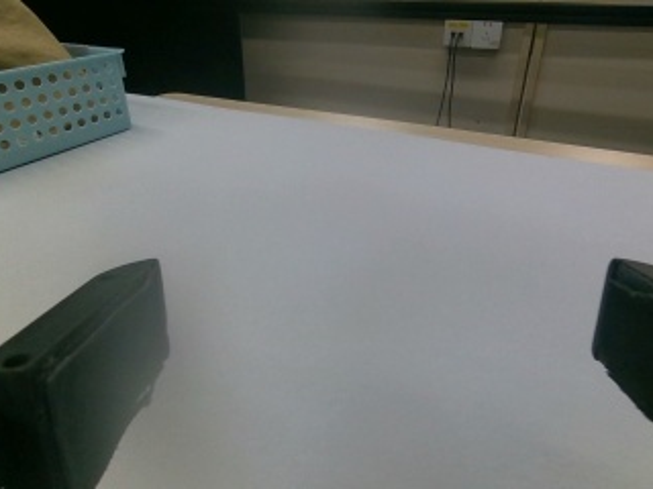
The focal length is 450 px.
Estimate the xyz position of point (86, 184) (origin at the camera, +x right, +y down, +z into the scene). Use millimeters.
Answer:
(-202, -51, 379)

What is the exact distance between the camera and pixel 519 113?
4.547 feet

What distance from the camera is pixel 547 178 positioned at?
0.355 meters

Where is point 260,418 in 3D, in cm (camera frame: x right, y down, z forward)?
(-2.7, 7.1, 18.1)

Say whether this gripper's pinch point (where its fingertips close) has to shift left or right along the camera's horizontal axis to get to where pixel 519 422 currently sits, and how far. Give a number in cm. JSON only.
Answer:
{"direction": "right", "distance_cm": 6.5}

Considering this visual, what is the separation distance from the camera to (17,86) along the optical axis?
39.5cm

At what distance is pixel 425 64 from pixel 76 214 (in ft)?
4.388

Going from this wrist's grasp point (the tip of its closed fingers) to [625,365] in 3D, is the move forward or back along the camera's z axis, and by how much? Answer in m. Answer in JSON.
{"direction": "back", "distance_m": 0.028}

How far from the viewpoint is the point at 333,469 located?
0.161 m

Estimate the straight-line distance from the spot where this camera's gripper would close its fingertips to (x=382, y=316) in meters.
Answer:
0.122

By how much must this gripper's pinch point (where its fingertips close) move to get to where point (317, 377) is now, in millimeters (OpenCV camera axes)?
(-16, 53, 85)

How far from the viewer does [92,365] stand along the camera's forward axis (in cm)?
6.3

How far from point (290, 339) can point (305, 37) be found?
1.590m

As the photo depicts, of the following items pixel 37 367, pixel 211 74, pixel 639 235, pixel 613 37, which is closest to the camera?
pixel 37 367

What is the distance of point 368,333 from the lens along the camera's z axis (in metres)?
0.219

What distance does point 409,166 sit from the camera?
386 millimetres

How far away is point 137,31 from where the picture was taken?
1.258 meters

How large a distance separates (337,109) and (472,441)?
159.9 centimetres

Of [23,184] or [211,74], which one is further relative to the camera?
[211,74]

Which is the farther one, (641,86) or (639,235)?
(641,86)

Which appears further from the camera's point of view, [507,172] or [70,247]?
[507,172]

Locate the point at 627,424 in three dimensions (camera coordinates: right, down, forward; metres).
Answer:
(0.118, 0.071, 0.170)

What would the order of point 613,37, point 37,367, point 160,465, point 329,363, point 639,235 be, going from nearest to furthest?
point 37,367
point 160,465
point 329,363
point 639,235
point 613,37

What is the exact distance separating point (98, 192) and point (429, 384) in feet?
1.004

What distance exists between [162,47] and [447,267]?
136.3 centimetres

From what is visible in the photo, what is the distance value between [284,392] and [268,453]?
0.028m

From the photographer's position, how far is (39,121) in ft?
1.374
